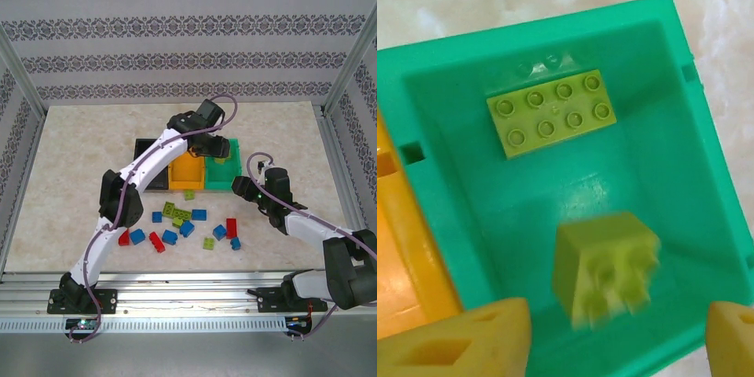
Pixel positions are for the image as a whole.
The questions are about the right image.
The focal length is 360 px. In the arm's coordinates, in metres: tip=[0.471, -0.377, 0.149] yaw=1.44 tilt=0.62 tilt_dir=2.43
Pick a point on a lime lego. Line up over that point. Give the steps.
Lime lego: at (605, 267)
Spot straight below the gripper: (595, 299)
Offset right in the picture ≈ 0.003 m
Offset up in the picture ≈ 0.009 m
Picture right, in the arm's axes = (cos(yaw), sin(yaw)) = (cos(1.44), sin(1.44)) = (0.130, 0.991)
Picture up, in the arm's axes = (-sin(yaw), cos(yaw)) = (-0.991, 0.130)
Move = offset right × picture right + offset up × picture up = 0.003 × (0.130, 0.991) + 0.009 × (-0.991, 0.130) = (-0.009, 0.004) m
Target = tip + move = (0.471, -0.377) + (-0.009, 0.004) = (0.462, -0.373) m
Length of the move = √((-0.009)² + 0.004²) = 0.010 m
Lined up already (within 0.02 m)? 0.010 < 0.02, so yes
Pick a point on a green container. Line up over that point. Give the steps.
Green container: at (704, 193)
Spot straight below the gripper: (595, 299)
Offset right in the picture ≈ 0.063 m
Offset up in the picture ≈ 0.035 m
Picture right, in the arm's axes = (cos(yaw), sin(yaw)) = (cos(1.44), sin(1.44)) = (0.130, 0.991)
Picture up, in the arm's axes = (-sin(yaw), cos(yaw)) = (-0.991, 0.130)
Move = offset right × picture right + offset up × picture up = 0.063 × (0.130, 0.991) + 0.035 × (-0.991, 0.130) = (-0.026, 0.067) m
Target = tip + move = (0.471, -0.377) + (-0.026, 0.067) = (0.445, -0.310) m
Length of the move = √((-0.026)² + 0.067²) = 0.072 m
Lined up already (within 0.02 m)? 0.072 ≥ 0.02, so no
